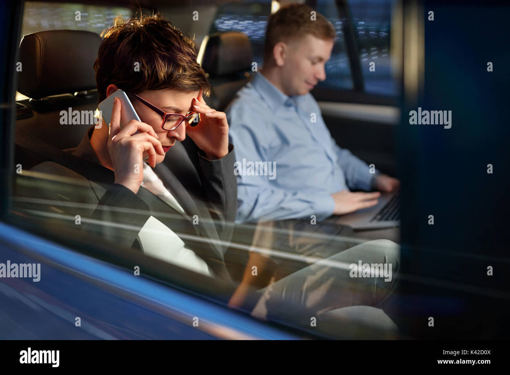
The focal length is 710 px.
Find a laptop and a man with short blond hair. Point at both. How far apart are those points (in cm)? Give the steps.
Laptop: pixel (374, 215), depth ≈ 239.6 cm
Man with short blond hair: pixel (295, 131), depth ≈ 247.8 cm
Offset across the image ≈ 38.7 cm
Depth offset = 247.8 − 239.6 = 8.2 cm
Straight-line distance = √(offset across the image² + depth offset²) = √(38.7² + 8.2²) = 39.6 cm
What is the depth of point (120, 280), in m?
2.145
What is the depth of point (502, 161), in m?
1.958
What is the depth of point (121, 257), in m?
2.169
